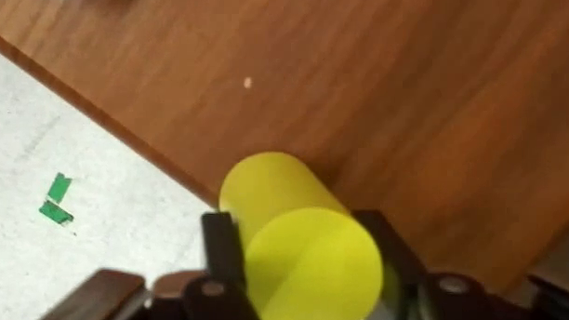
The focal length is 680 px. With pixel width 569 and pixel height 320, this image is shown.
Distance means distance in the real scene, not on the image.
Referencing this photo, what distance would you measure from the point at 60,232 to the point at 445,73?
2.678 ft

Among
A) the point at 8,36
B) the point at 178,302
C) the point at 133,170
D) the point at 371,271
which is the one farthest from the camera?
the point at 133,170

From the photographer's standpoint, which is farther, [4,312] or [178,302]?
[4,312]

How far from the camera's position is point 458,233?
0.689 feet

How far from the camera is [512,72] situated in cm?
20.0

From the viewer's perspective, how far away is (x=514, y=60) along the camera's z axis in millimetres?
199

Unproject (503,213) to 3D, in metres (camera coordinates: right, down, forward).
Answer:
(0.062, 0.016, 0.209)

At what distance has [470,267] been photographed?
0.699ft

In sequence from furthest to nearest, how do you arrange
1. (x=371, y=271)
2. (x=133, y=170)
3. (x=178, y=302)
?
(x=133, y=170) > (x=371, y=271) > (x=178, y=302)

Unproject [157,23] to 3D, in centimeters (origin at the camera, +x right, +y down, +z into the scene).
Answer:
(-3.7, -3.9, 19.6)

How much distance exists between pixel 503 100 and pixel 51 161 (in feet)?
2.610

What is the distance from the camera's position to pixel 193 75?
0.199 metres

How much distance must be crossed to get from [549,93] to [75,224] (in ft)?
2.668

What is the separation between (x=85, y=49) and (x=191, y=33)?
0.105 feet

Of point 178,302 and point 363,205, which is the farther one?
point 363,205

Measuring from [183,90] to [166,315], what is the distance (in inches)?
3.62

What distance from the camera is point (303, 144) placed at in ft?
0.669

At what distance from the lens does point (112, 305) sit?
0.112m

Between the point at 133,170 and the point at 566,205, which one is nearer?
the point at 566,205

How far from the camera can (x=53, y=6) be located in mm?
194

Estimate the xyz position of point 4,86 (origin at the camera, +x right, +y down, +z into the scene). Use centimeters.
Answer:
(-37.7, -10.0, 88.1)

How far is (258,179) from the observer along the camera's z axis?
17.7cm

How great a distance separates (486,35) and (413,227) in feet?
0.189
